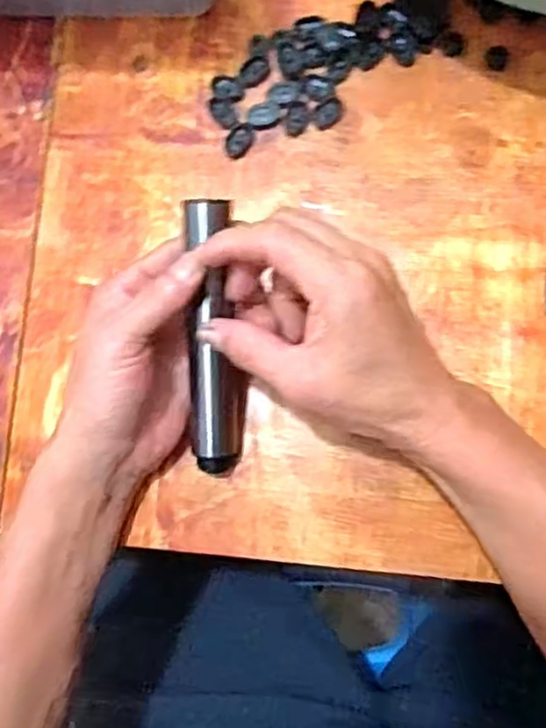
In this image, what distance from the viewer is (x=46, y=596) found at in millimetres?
370

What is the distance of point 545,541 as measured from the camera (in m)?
0.324

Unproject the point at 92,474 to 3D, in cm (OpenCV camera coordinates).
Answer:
(-9.6, 5.9, 36.8)

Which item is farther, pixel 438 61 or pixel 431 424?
pixel 438 61

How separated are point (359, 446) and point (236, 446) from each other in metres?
0.071

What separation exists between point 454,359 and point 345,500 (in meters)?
0.103

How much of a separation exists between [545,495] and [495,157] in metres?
0.203

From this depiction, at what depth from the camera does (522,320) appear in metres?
0.395

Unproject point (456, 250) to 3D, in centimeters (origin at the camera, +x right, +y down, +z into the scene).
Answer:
(10.8, -6.7, 40.4)

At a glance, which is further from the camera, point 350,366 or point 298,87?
point 298,87

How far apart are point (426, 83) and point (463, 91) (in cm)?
2.3

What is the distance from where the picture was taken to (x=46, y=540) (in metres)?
0.366

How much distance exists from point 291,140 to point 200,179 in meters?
0.062

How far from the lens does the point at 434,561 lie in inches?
15.06

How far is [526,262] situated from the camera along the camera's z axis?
0.398m

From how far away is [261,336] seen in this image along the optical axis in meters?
0.335

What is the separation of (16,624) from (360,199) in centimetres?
30.7

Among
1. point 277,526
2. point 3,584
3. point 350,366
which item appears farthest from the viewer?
point 277,526

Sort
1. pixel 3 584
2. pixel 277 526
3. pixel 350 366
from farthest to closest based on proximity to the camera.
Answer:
1. pixel 277 526
2. pixel 3 584
3. pixel 350 366

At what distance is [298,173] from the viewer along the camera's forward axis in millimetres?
421

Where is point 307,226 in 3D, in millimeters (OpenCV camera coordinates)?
(17, -66, 330)

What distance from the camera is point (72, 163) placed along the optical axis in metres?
0.445

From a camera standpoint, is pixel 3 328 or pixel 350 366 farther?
pixel 3 328
